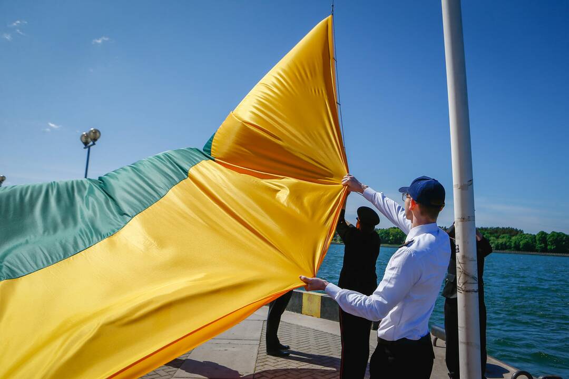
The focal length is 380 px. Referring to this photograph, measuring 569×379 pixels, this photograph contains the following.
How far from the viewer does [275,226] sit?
3209 millimetres

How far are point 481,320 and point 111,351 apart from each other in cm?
357

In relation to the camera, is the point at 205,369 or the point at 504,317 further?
the point at 504,317

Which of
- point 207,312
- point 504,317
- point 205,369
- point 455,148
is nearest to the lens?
point 207,312

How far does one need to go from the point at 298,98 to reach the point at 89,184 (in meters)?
2.37

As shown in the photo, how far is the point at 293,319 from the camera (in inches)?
306

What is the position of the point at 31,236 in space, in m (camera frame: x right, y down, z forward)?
(-2.12, 0.39, 3.18)

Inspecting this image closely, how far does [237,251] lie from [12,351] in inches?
59.4

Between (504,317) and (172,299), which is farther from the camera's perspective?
(504,317)

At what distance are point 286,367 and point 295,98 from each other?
349cm

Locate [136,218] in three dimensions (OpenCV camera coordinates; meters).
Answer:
(-1.31, 0.26, 3.36)

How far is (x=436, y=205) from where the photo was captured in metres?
2.30

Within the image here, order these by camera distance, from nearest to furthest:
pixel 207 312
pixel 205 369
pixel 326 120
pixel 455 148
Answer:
pixel 207 312 < pixel 455 148 < pixel 326 120 < pixel 205 369

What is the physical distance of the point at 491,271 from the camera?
61.0m

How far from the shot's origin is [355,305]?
7.00 feet

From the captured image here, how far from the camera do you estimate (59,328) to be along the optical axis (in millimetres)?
2297

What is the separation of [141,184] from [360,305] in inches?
104

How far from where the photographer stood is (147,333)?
88.7 inches

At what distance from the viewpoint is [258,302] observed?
8.07ft

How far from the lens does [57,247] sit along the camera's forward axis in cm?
306

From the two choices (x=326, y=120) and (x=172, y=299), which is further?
(x=326, y=120)

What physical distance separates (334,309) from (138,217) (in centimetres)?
552

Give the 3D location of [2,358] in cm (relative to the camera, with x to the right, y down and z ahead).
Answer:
(-162, 97, 218)
